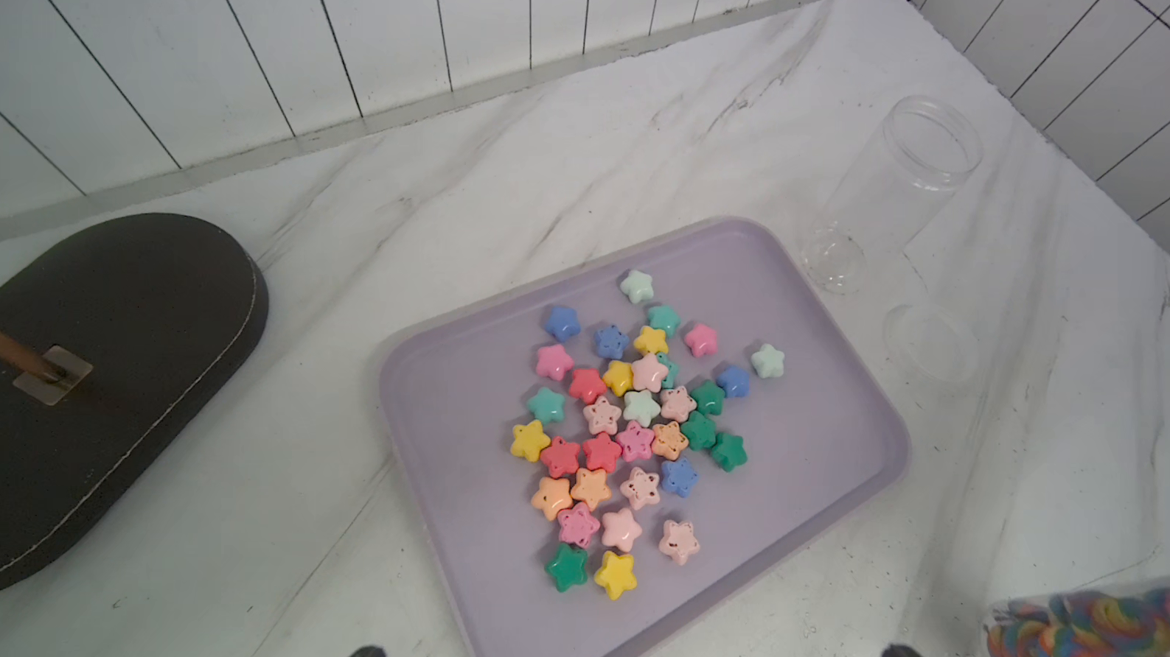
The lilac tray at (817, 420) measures 217 millimetres across.
